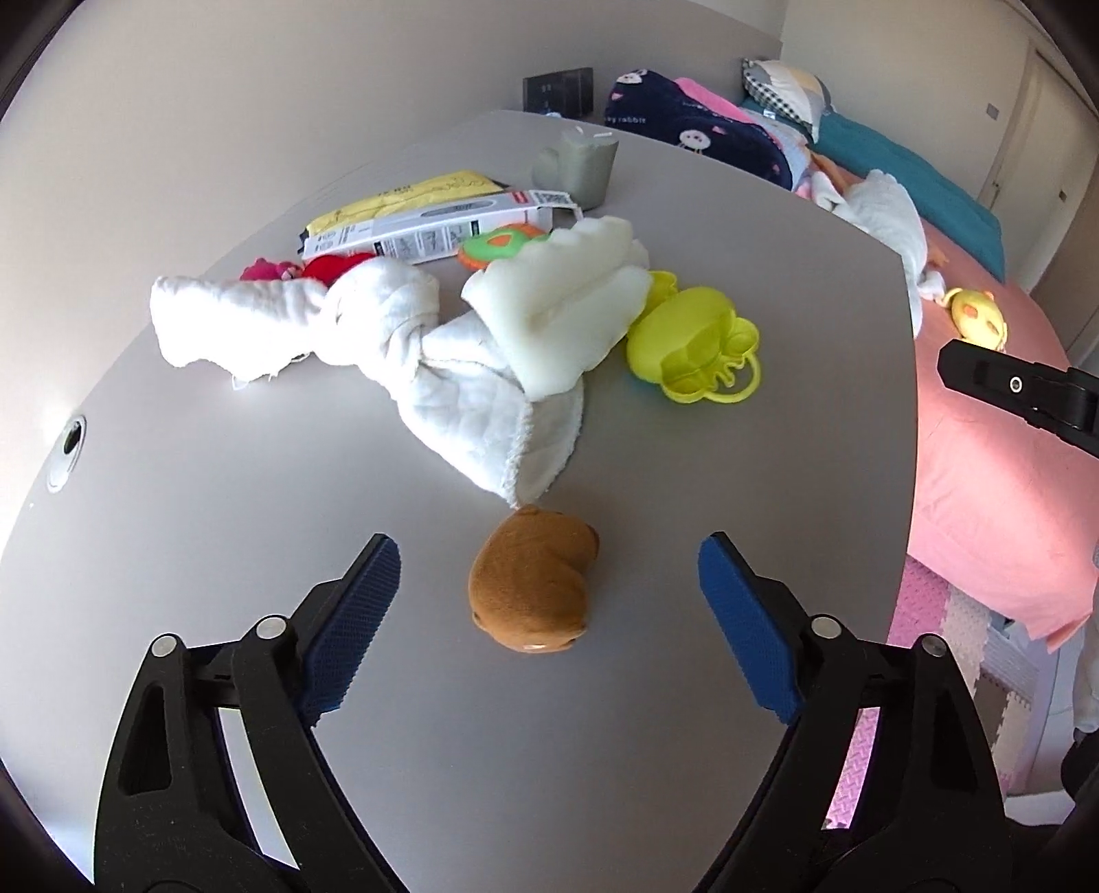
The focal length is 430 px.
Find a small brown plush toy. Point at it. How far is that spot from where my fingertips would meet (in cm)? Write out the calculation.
Where the fingertips would meet: at (550, 548), depth ≈ 13.1 cm
Small brown plush toy: at (533, 589), depth ≈ 10.9 cm
Ahead = object depth - fingertip depth = 10.9 - 13.1 = -2.2 cm
Right of the fingertips ≈ -0.5 cm
Down from the fingertips ≈ 0.6 cm
Total distance = sqrt(ahead^2 + right^2 + down^2) = sqrt((-2.2)^2 + (-0.5)^2 + 0.6^2) = 2.3 cm
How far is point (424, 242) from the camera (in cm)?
21.6
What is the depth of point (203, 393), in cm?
17.6
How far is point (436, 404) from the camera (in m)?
0.156
